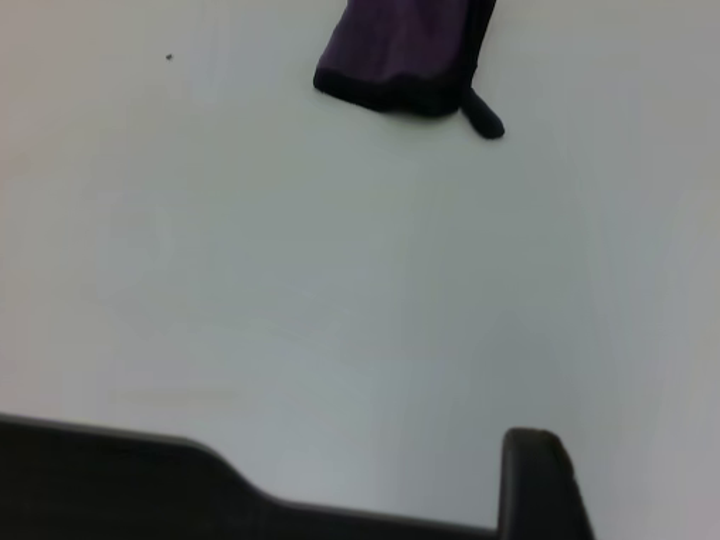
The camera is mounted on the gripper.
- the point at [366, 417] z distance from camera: 47 centimeters
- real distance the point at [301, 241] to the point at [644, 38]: 27 centimeters
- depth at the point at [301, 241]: 51 centimeters
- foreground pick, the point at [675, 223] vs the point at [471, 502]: The point at [471, 502]
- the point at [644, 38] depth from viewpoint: 58 centimeters
